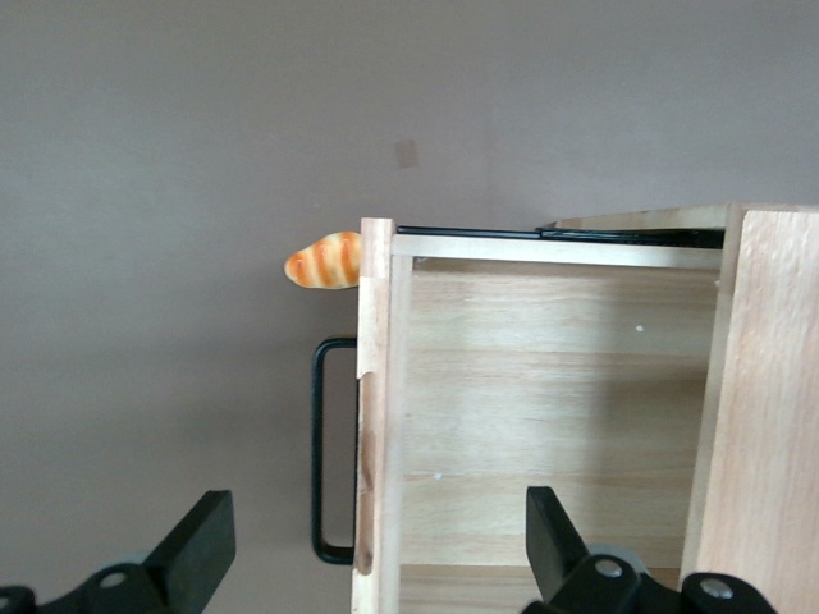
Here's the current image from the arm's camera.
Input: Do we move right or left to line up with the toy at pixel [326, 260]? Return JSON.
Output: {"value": "left"}
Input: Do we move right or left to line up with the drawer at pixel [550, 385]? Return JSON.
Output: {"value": "right"}
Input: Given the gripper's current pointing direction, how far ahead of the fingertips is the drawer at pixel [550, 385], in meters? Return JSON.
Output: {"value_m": 0.229}
